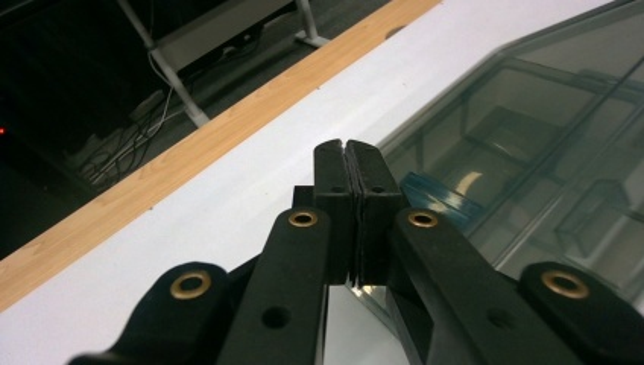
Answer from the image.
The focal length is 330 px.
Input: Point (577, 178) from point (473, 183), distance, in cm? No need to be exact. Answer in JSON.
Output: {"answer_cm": 6}
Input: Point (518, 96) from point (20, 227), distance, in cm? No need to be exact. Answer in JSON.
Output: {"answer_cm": 146}
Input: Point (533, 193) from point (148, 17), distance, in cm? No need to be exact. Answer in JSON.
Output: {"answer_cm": 177}
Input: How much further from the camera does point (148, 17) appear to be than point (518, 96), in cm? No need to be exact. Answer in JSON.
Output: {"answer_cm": 126}
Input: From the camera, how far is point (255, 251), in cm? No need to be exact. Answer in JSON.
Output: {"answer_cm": 24}
